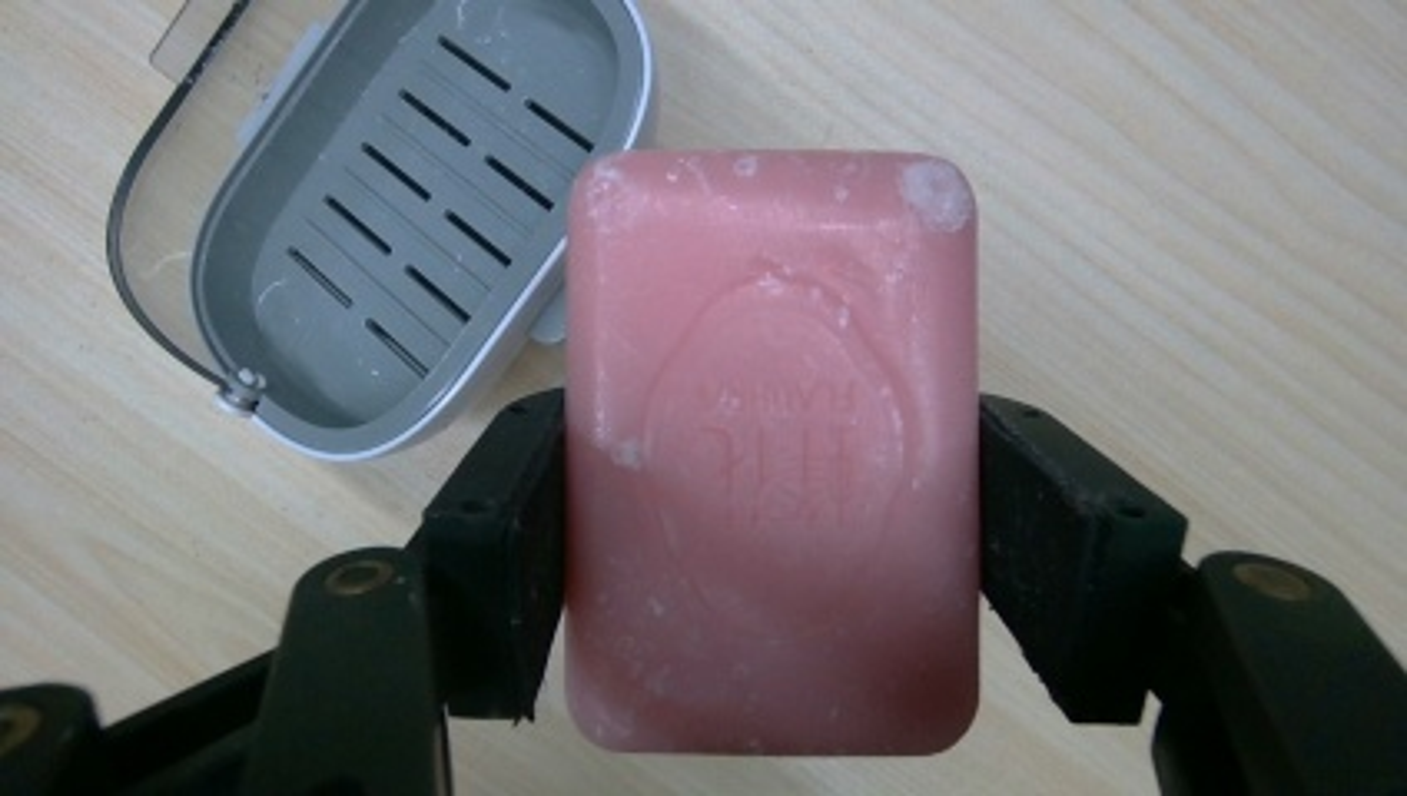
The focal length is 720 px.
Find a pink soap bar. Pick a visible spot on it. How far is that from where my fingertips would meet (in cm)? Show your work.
Where the fingertips would meet: pixel (759, 439), depth ≈ 11.2 cm
Pink soap bar: pixel (774, 266), depth ≈ 8.3 cm
Forward = object depth − fingertip depth = 8.3 − 11.2 = -2.9 cm
Right of the fingertips ≈ -0.1 cm
Down from the fingertips ≈ -2.2 cm
Straight-line distance = √(forward² + right² + down²) = √((-2.9)² + (-0.1)² + (-2.2)²) = 3.6 cm
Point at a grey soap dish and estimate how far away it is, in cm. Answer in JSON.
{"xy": [379, 131], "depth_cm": 18.3}
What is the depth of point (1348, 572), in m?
0.211
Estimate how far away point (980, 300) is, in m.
0.208
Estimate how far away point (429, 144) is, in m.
0.179
